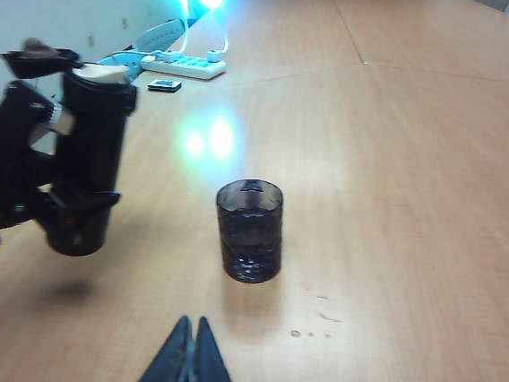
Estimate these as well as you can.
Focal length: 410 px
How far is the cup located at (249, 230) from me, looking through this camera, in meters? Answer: About 0.441 meters.
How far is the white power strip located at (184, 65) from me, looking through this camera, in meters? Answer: About 1.245 meters.
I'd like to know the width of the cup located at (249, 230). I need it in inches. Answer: About 2.8 inches.
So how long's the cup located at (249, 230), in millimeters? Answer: About 122 millimeters.
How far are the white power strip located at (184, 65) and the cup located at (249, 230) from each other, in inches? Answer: About 35.5 inches.
